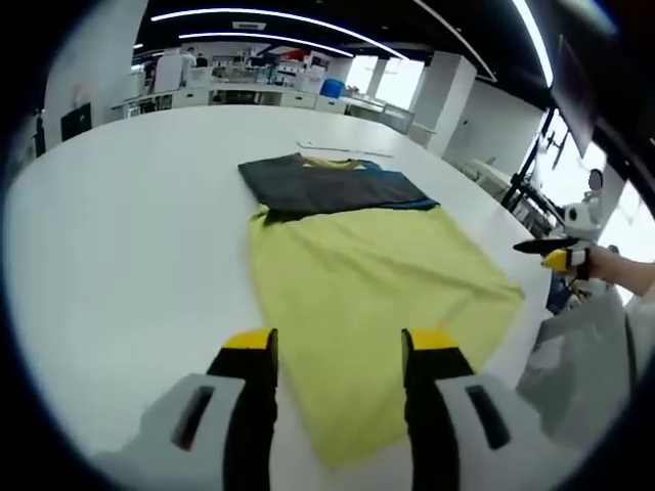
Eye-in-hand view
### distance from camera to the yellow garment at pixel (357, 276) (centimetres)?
20.8 centimeters

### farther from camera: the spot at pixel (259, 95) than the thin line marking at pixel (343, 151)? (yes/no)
yes

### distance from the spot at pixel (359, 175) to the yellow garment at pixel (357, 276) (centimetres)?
24.1 centimeters

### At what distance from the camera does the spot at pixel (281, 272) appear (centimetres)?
18.7 centimeters

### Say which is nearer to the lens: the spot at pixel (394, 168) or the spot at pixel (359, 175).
the spot at pixel (359, 175)

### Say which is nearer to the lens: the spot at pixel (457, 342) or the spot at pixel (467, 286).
the spot at pixel (457, 342)

